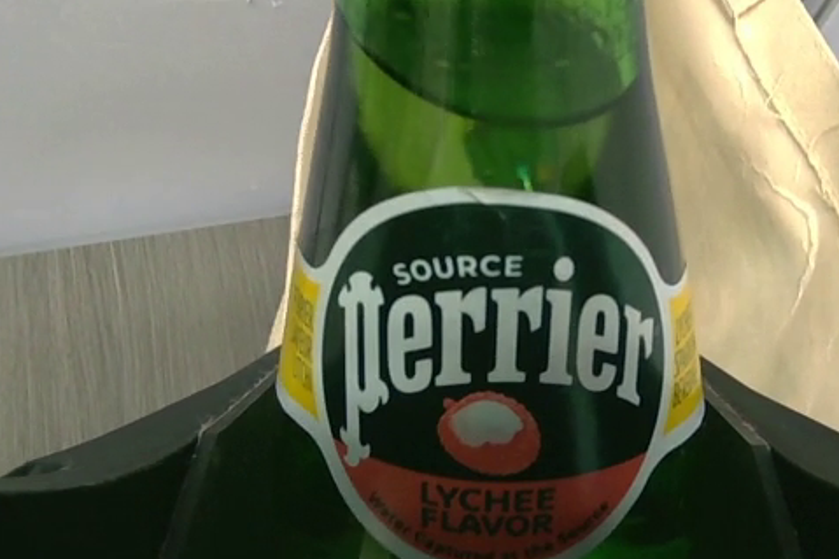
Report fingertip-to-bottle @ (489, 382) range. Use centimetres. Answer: About 7.3cm
